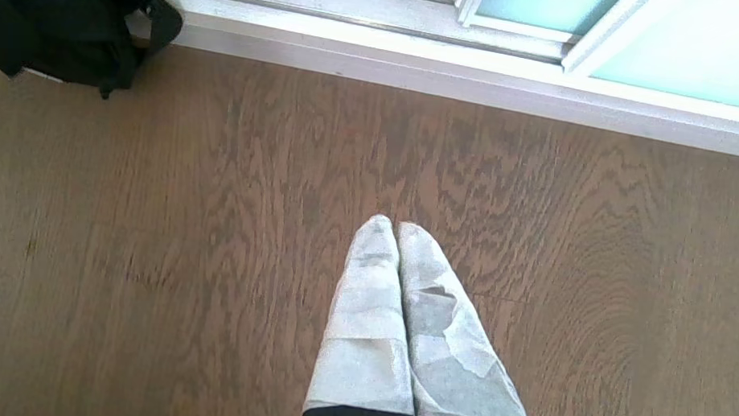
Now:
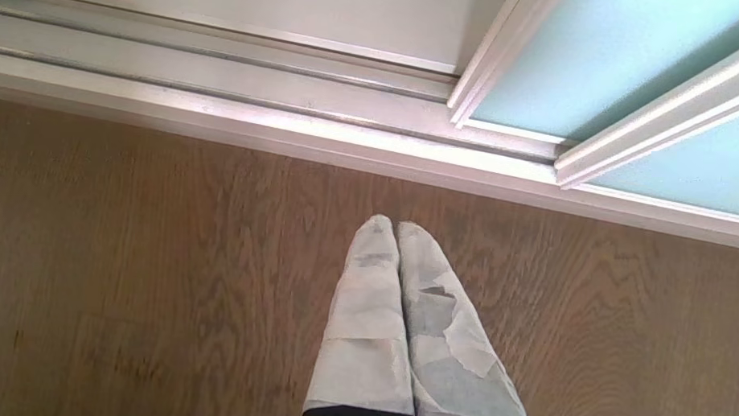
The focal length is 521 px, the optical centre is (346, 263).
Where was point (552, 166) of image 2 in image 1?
[559, 65]
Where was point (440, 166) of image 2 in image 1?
[448, 69]
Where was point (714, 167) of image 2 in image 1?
[721, 36]
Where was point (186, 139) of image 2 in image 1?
[196, 51]
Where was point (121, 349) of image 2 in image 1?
[133, 257]
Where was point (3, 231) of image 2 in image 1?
[16, 142]
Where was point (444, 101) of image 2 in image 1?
[451, 2]
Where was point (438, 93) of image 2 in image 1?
out of view
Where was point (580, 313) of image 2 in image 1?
[588, 222]
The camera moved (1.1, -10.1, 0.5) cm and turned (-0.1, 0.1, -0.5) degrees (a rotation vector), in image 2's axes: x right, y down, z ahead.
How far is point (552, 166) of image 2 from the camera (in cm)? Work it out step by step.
In image 1: (559, 65)
Lens distortion: small
Corrected for the turn = (559, 65) rotated by (0.1, -0.1, 0.5) degrees = (560, 66)
Shift in y = 66 - 166 = -100 px
Pixels from centre = 66 - 263 = -197 px
Depth = (focal length × move down - pixels from centre × move ahead) / shift = (521 × (-10.1) - (-197) × 0.5) / (-100) = (-5262.1 - (-98.5)) / (-100) = -5163.6 / (-100) = 51.6 cm
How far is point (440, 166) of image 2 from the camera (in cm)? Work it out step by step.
In image 1: (448, 69)
Lens distortion: small
Corrected for the turn = (448, 69) rotated by (0.1, -0.1, 0.5) degrees = (449, 69)
Shift in y = 69 - 166 = -97 px
Pixels from centre = 69 - 263 = -194 px
Depth = (focal length × move down - pixels from centre × move ahead) / shift = (521 × (-10.1) - (-194) × 0.5) / (-97) = (-5262.1 - (-97)) / (-97) = -5165.1 / (-97) = 53.2 cm
